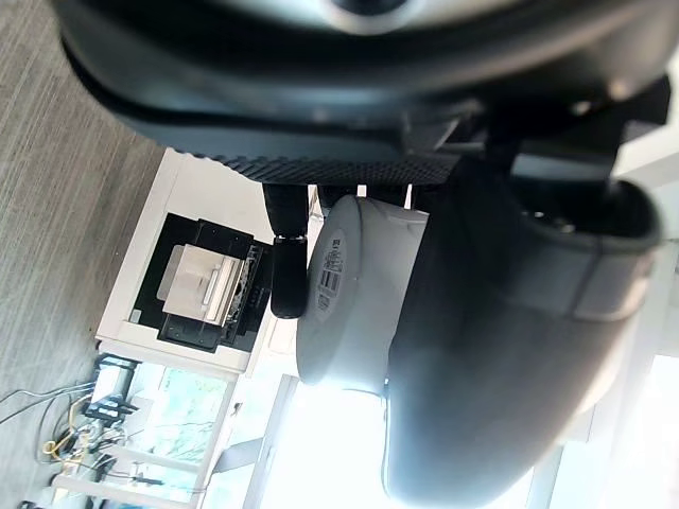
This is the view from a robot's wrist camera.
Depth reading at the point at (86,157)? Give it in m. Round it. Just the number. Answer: 1.1
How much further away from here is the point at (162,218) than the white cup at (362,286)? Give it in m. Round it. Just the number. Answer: 1.5
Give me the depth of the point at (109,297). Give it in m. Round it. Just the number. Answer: 1.5
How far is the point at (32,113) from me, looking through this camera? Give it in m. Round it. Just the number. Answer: 0.8
